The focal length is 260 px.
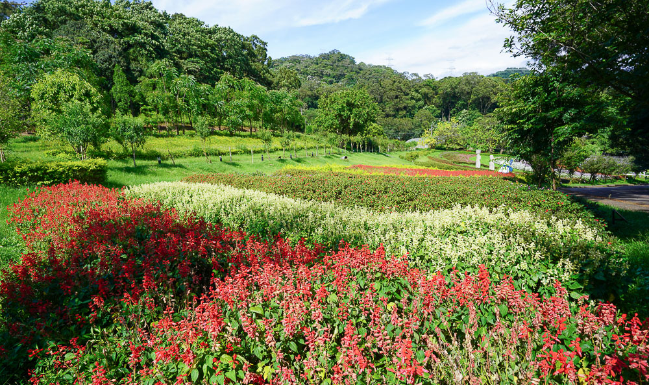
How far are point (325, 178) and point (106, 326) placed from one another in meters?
9.70

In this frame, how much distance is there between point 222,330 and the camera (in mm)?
2625

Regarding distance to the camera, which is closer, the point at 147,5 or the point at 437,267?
the point at 437,267

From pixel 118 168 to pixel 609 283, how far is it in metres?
21.0

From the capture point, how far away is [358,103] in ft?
157

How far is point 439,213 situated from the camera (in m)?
6.42

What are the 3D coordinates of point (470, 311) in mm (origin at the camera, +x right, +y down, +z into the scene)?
(1473, 1200, 2635)

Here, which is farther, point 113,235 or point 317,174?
point 317,174

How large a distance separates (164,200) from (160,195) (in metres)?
0.61

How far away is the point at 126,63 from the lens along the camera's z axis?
37.8 metres

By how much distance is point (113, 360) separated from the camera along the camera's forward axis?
267 centimetres

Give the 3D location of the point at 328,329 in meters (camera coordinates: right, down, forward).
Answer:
(0.03, 1.32, 2.51)

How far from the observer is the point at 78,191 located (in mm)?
8930

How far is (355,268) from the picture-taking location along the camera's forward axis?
339 centimetres

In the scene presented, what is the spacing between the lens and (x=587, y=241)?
407 centimetres

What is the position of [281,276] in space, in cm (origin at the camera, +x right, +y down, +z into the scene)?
(-54, 105, 328)

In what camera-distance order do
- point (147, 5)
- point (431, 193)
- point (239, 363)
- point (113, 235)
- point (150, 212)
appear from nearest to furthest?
point (239, 363) < point (113, 235) < point (150, 212) < point (431, 193) < point (147, 5)

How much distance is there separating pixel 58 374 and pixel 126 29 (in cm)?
5299

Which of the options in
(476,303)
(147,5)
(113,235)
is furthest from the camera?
(147,5)

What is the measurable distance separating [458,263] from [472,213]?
266cm

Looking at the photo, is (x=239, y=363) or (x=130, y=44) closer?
(x=239, y=363)

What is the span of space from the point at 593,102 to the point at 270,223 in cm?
1312

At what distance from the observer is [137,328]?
2.85 metres
